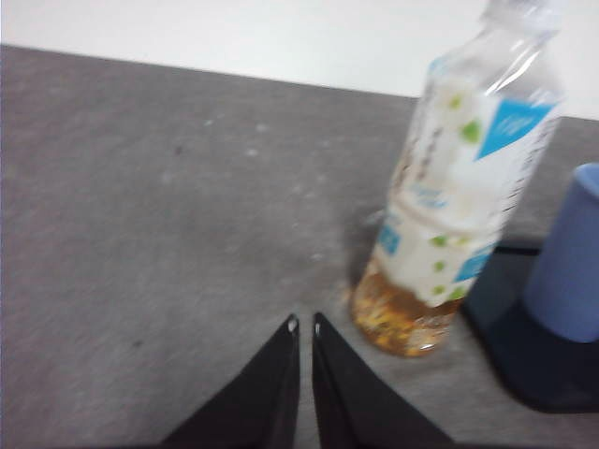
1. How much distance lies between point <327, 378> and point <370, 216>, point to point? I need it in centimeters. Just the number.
32.2
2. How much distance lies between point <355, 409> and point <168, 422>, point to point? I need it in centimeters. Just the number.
17.3
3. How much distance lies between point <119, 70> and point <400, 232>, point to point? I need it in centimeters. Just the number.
53.2
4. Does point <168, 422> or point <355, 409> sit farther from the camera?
point <168, 422>
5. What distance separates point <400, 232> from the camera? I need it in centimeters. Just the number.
23.1
